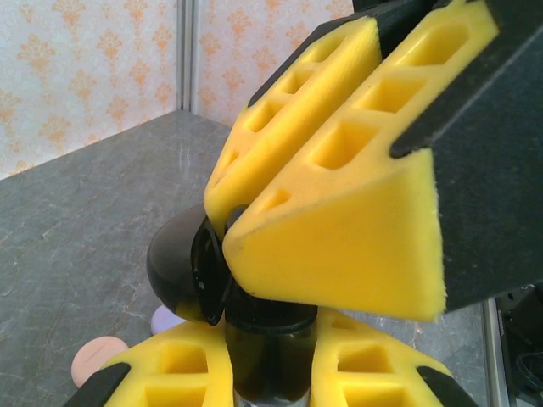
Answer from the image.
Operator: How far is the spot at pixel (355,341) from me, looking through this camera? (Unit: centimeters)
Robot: 7.1 cm
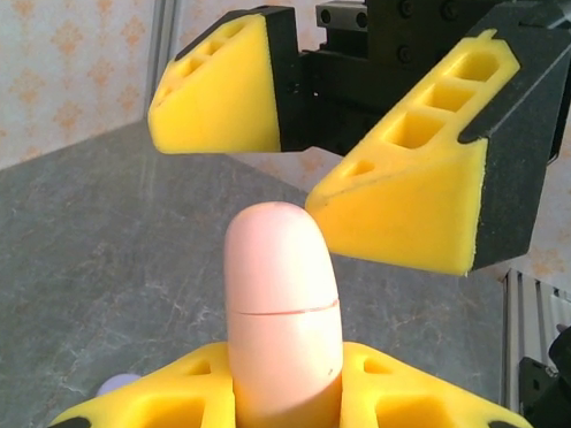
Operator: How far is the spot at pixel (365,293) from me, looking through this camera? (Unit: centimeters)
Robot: 60.6 cm
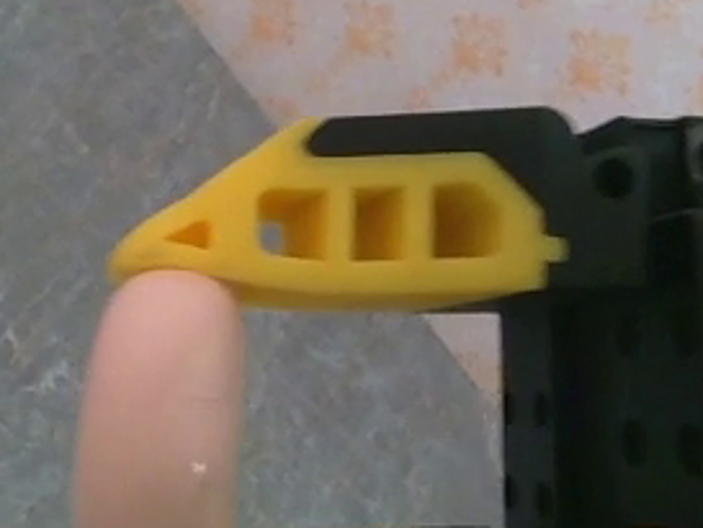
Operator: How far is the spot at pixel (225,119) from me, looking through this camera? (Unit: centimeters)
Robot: 78.1 cm
